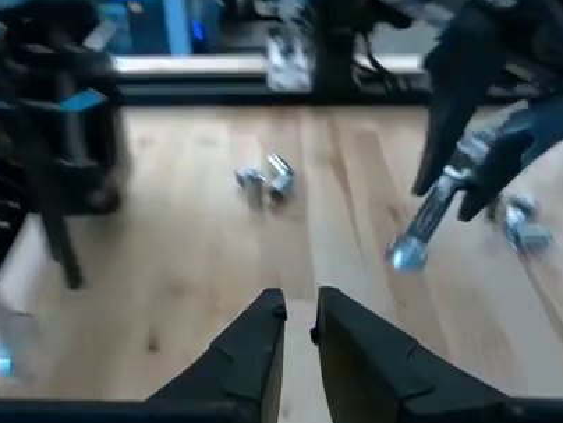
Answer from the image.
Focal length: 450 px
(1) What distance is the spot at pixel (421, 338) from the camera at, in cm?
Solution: 31.1cm
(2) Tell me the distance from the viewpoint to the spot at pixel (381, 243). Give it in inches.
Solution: 15.2in
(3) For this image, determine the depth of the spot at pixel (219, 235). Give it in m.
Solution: 0.392m
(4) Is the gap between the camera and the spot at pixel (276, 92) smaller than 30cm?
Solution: no
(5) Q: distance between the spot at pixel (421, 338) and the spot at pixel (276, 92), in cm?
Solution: 37.7cm
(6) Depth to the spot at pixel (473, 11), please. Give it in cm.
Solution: 21.4cm
